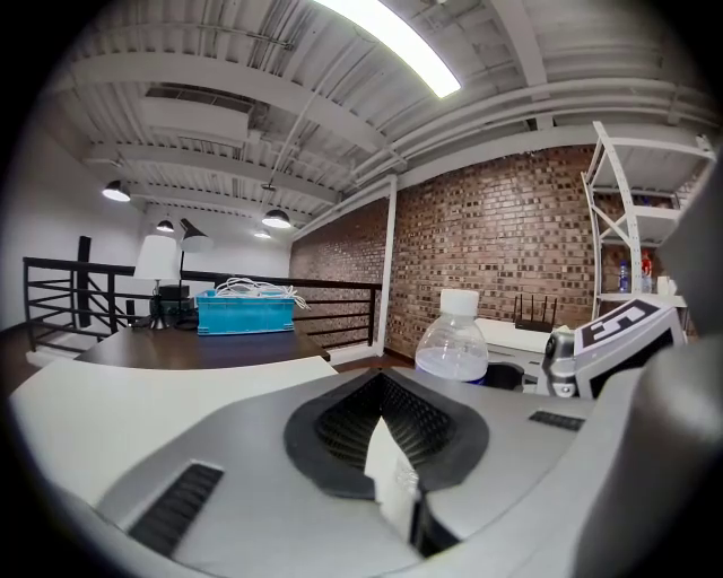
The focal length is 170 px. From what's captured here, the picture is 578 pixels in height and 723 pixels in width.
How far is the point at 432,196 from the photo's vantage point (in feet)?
5.88

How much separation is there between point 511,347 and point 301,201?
4.49m

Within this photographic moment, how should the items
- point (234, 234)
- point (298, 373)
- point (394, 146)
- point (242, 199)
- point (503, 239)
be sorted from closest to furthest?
point (298, 373) < point (503, 239) < point (394, 146) < point (242, 199) < point (234, 234)

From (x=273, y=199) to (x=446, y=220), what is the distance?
3.90m

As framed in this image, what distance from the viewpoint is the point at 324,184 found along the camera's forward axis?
9.881 feet

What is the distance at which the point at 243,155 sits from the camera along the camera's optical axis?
75.87 inches

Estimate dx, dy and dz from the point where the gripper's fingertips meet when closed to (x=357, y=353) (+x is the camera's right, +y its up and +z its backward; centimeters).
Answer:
(-14.9, -74.2, -180.0)

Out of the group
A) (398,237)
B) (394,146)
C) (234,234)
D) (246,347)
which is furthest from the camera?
(234,234)

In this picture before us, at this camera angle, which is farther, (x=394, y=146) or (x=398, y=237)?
(x=398, y=237)

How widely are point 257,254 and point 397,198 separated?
4187 millimetres

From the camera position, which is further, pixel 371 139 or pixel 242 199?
pixel 242 199

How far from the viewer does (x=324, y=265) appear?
3584 millimetres

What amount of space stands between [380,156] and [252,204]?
3.52 meters

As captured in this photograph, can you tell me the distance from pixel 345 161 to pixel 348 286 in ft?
6.52

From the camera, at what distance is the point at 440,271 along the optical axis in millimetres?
1713

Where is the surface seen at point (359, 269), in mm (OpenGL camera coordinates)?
(-157, 274, -2715)

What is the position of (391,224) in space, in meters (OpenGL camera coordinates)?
(0.278, 0.795, -2.090)

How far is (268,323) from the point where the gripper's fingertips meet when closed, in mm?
676

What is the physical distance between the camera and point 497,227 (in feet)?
4.22

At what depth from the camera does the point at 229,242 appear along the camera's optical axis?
378.6 centimetres

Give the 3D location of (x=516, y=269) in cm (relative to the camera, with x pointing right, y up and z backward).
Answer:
(124.0, 14.3, -117.1)

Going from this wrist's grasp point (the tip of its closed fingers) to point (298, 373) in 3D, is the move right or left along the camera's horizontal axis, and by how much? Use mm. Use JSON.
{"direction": "left", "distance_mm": 187}

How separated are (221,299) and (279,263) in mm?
4812

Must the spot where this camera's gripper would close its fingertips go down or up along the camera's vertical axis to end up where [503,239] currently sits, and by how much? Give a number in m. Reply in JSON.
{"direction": "up", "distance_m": 0.464}

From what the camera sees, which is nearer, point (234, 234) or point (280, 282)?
point (280, 282)

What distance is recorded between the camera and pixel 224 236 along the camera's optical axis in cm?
366.9

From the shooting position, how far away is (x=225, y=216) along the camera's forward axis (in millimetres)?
3590
